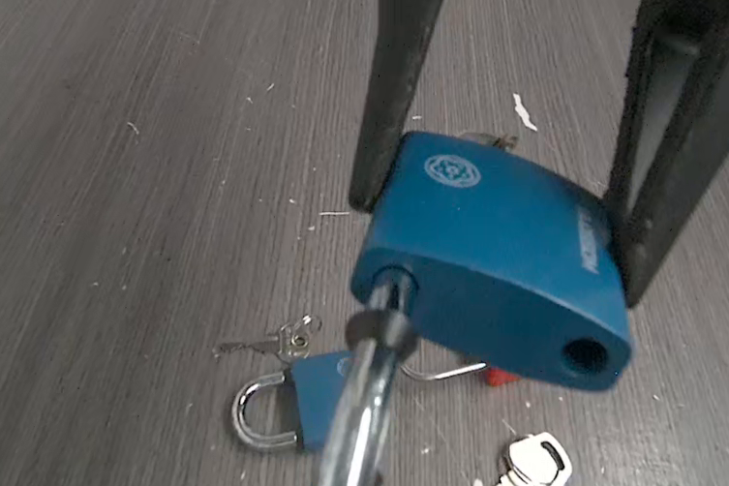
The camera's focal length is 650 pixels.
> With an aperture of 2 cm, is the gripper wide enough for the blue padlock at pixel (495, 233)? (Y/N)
N
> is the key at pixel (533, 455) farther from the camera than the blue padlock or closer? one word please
farther
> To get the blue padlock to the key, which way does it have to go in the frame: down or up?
down
